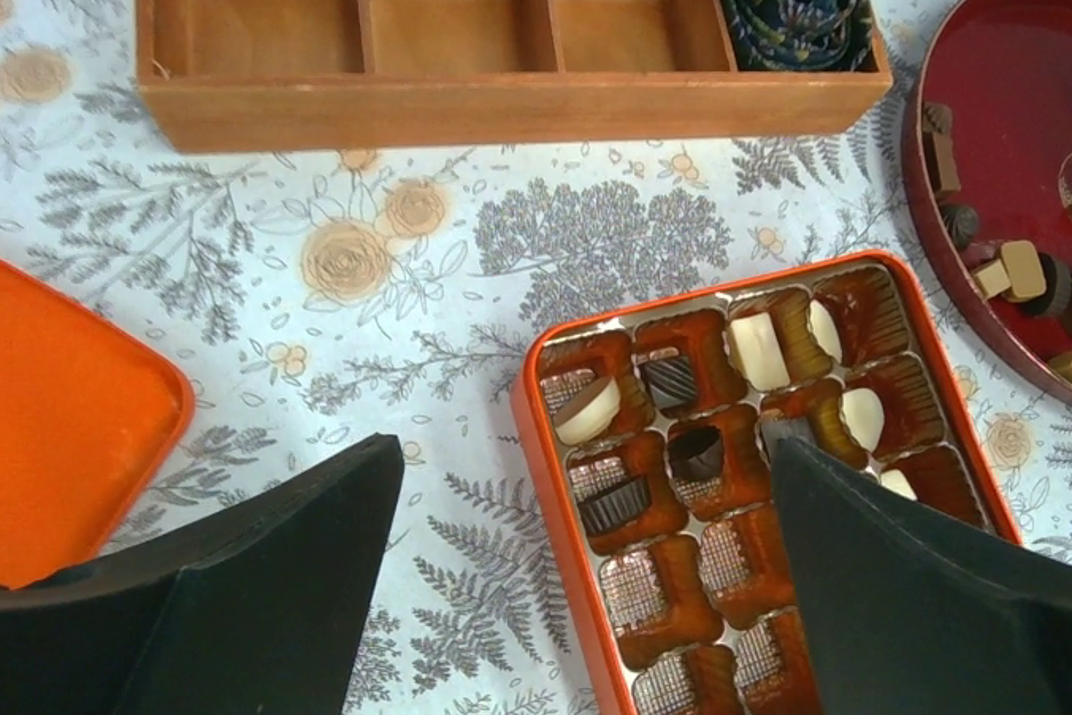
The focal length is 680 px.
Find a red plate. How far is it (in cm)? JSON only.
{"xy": [1066, 51], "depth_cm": 44.5}
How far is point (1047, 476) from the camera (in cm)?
36.5
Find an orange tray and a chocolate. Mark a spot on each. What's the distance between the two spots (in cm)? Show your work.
Orange tray: at (57, 405), depth ≈ 26.9 cm
Chocolate: at (1049, 305), depth ≈ 36.5 cm
Gap in the image plane ≈ 46.2 cm
Depth gap = 36.5 - 26.9 = 9.6 cm
Total distance = √(gap in the image plane² + depth gap²) = √(46.2² + 9.6²) = 47.2 cm
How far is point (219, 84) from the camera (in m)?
0.270
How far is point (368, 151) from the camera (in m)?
0.327
